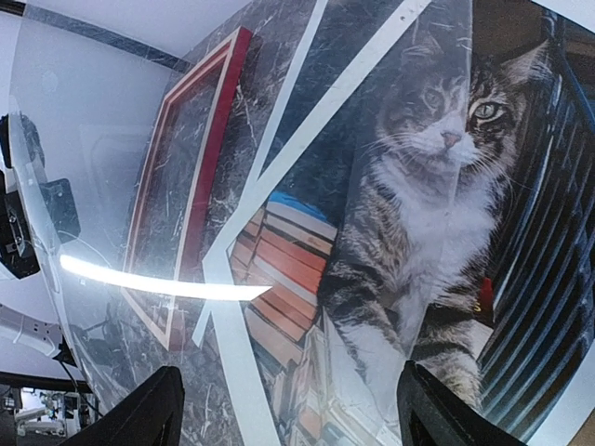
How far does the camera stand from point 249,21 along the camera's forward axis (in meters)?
0.41

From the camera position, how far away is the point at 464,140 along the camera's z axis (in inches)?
5.64

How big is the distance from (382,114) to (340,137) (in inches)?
1.42

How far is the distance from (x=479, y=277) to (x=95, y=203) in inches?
34.58

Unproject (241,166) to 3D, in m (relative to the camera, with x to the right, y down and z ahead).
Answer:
(-0.049, -0.058, 0.324)

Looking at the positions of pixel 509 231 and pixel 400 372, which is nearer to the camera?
pixel 509 231

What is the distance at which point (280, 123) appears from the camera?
10.85 inches

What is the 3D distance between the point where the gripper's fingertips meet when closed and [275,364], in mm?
132

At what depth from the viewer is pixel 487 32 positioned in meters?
0.14

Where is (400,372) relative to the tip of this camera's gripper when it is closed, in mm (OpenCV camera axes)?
(57, 25, 51)

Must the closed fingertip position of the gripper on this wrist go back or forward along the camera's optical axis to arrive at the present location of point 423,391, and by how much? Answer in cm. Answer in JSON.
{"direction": "back", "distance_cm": 2.0}

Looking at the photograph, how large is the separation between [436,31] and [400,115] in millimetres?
66

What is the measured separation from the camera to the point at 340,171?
20.8cm

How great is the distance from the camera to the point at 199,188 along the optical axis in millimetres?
365

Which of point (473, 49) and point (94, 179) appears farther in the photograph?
point (94, 179)

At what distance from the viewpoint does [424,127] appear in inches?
6.43

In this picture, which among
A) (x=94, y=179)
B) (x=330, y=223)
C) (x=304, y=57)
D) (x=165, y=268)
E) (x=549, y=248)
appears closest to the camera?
(x=549, y=248)

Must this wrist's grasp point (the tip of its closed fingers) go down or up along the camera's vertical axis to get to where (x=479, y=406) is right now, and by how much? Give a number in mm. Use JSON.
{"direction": "down", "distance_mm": 30}

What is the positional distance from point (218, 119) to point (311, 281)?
25.8cm

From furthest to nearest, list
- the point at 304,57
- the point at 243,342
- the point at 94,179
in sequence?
the point at 94,179
the point at 304,57
the point at 243,342

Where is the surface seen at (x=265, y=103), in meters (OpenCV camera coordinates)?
(-0.024, -0.125, 0.316)

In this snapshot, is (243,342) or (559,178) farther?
(243,342)

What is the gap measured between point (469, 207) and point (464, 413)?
104 millimetres

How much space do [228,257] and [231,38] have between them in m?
0.31

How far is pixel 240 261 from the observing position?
27.9 cm

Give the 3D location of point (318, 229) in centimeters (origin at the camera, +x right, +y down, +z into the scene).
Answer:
(2.0, 0.4, 21.4)

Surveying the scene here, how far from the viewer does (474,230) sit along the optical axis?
13.2 centimetres
